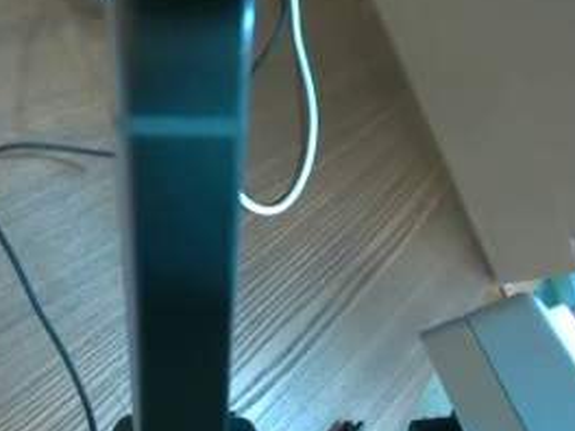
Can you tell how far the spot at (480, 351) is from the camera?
approximately 13.5 centimeters
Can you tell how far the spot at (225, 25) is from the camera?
approximately 4.4 centimeters
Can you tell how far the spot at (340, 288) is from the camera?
approximately 74.2 centimeters
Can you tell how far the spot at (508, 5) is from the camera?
approximately 83.9 centimeters
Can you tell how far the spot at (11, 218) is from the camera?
approximately 47.5 centimeters
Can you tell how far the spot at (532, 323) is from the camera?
approximately 13.5 centimeters
